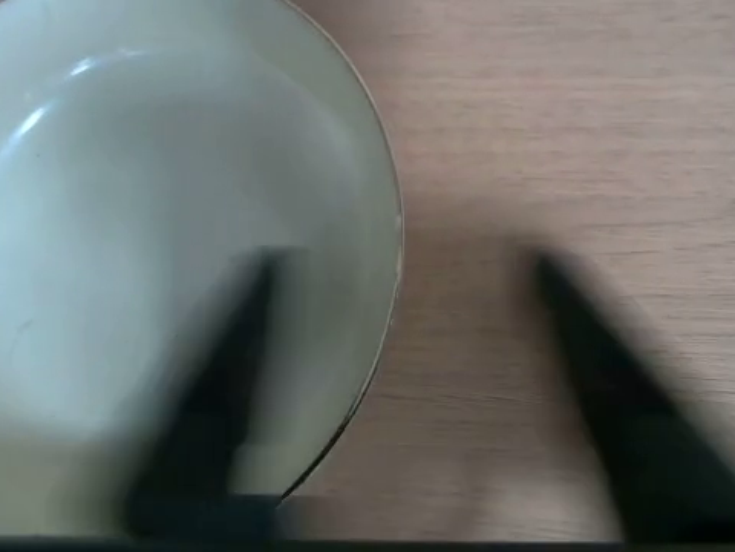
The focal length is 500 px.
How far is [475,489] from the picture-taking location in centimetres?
13.2

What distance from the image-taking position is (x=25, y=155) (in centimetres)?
15.4

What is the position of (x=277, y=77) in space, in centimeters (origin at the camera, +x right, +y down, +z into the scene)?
(-2.5, -5.5, 13.9)

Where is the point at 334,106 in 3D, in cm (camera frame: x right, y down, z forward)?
(-0.9, -4.5, 13.3)

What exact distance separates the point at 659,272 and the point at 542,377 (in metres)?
0.043

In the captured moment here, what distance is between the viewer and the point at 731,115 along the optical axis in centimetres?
14.1

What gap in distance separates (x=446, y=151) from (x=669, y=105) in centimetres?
6.6

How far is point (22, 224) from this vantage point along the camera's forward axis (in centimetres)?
15.2

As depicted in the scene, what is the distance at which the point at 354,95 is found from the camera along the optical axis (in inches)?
5.08

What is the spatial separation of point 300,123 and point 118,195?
6.0 cm

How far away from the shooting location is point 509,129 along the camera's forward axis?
0.484 ft

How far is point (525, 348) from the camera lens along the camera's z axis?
5.32 inches

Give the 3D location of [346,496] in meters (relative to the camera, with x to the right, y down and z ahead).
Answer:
(-0.005, 0.060, 0.136)

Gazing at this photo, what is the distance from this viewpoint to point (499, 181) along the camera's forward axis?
14.5cm

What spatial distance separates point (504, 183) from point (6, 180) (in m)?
0.150

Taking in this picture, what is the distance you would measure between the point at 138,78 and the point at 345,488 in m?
0.133

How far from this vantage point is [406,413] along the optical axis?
13.7 cm

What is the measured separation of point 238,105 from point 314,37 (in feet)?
0.100
